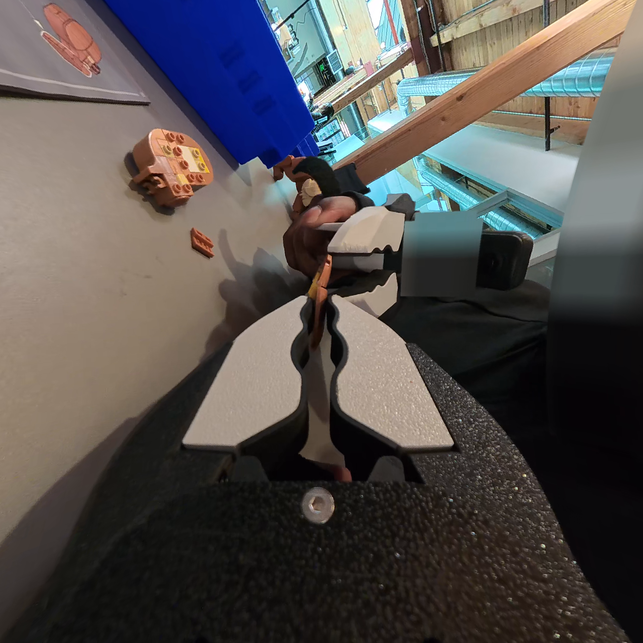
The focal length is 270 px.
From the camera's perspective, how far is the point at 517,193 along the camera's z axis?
2726 mm

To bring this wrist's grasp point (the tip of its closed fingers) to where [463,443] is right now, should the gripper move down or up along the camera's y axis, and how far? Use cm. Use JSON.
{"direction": "down", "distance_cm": 4.0}

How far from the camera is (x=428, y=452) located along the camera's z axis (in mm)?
62

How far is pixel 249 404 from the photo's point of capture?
0.238 feet

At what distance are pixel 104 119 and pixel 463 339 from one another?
35.9 cm

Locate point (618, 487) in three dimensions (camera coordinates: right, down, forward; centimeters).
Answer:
(20.0, 11.2, 18.2)

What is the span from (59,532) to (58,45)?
0.750 feet

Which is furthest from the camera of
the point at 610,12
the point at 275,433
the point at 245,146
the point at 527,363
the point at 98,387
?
the point at 610,12

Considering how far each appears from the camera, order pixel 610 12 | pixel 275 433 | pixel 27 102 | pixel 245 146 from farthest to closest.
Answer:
1. pixel 610 12
2. pixel 245 146
3. pixel 27 102
4. pixel 275 433

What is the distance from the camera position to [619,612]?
152mm

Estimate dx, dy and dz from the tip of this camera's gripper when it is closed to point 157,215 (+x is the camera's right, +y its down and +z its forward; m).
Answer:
(-0.098, -0.053, 0.020)

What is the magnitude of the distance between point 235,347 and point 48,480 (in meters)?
0.062

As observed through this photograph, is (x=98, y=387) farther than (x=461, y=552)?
Yes

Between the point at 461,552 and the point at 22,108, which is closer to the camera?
the point at 461,552

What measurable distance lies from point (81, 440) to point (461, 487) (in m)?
0.111

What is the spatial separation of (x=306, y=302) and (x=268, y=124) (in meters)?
0.279

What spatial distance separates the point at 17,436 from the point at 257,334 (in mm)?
71

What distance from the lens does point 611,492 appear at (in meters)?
0.182

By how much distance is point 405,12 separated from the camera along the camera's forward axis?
438.5 cm

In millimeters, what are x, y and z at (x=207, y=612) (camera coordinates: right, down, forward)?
(-16, 41, 38)

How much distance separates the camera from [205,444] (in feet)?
0.206

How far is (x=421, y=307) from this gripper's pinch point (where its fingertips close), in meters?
0.271

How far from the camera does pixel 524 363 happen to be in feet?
0.872

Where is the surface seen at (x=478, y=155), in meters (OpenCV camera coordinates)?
(2.143, -2.275, 3.692)

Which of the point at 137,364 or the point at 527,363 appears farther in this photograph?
the point at 527,363

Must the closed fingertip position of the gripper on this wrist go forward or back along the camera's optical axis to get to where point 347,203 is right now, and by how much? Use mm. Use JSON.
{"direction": "forward", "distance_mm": 42}

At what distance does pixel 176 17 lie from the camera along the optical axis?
0.219 m
